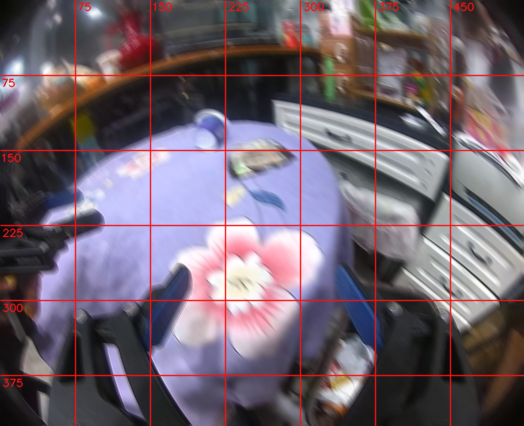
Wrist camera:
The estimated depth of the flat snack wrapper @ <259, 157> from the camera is 34.9cm.
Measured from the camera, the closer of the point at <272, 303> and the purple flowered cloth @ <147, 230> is the point at <272, 303>.
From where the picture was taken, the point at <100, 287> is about 17.7cm away.
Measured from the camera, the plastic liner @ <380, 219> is 60.6cm away.
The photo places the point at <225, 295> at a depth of 17.4cm.
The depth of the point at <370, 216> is 63.8cm.
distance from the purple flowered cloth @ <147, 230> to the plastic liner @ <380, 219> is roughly 66.8cm
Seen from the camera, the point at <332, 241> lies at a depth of 21.4cm.
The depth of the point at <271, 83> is 126.5cm.
